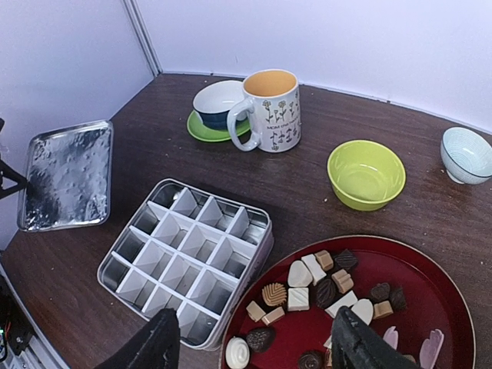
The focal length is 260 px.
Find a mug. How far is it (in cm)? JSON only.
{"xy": [270, 103], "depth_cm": 36.0}
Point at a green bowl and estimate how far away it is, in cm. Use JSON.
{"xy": [366, 173], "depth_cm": 37.6}
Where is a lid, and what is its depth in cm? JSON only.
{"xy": [65, 195], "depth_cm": 34.8}
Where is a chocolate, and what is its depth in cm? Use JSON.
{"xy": [260, 338], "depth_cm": 25.4}
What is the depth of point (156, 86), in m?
0.697
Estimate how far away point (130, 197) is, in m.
0.441
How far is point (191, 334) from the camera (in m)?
0.279
